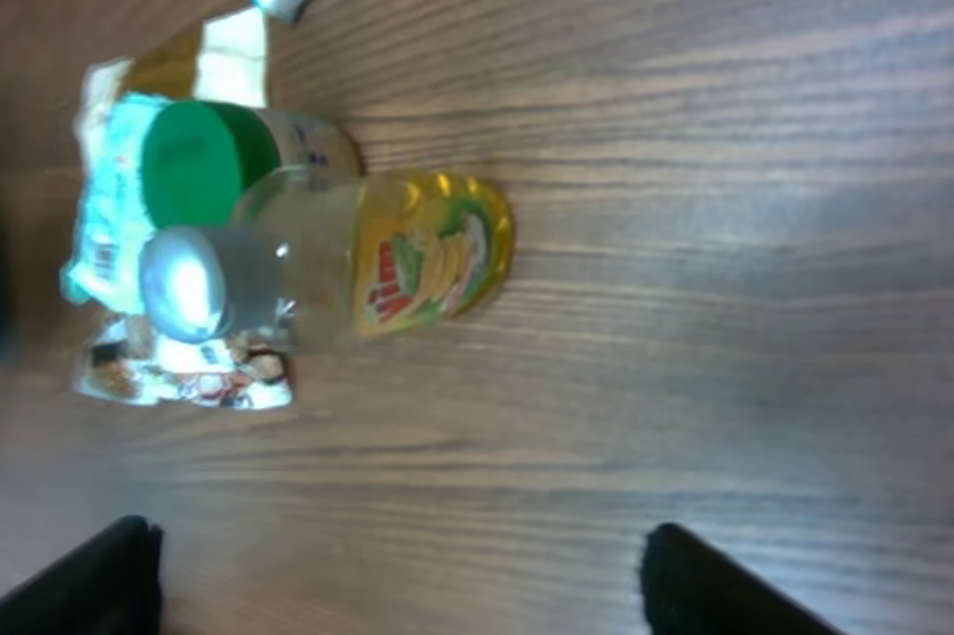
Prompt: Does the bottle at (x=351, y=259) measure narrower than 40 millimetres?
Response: No.

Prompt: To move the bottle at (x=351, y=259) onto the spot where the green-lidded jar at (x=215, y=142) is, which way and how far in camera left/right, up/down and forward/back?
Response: Left 62 millimetres, up 53 millimetres and forward 63 millimetres.

